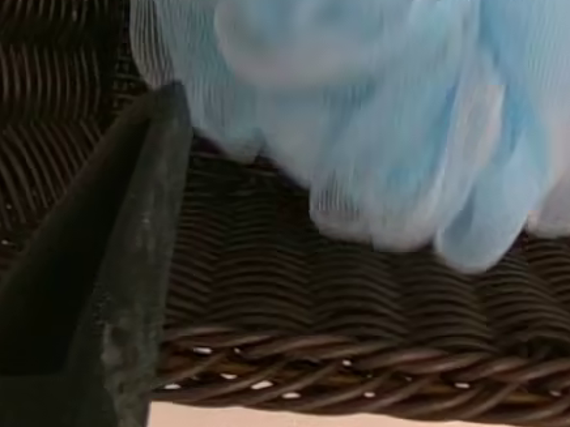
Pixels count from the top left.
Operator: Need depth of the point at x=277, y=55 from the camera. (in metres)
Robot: Around 0.171m.
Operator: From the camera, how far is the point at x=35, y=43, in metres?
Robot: Close to 0.226m.
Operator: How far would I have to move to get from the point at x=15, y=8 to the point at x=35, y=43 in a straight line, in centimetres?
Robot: Close to 1.5cm.
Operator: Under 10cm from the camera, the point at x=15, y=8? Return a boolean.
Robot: False
